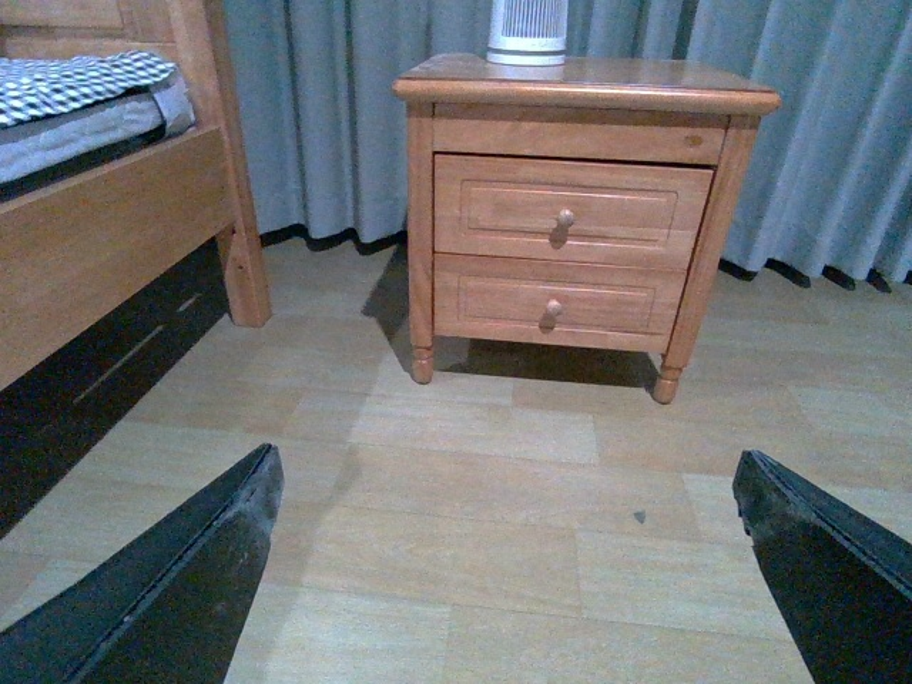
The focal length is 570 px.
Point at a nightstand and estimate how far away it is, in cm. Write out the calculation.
Pixel: (574, 185)
Edges: (409, 210), (724, 236)
Size in the image = √((724 - 409)² + (236 - 210)²) = 316 px
Actual size ≈ 43.0 cm
Distance from the camera = focal length × actual size / size in the image = 570 × 43.0 / 316 = 77.6 cm
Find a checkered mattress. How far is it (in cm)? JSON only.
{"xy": [39, 89], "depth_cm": 62.2}
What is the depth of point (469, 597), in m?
0.624
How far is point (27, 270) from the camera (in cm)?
56.0
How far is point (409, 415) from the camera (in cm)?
89.2
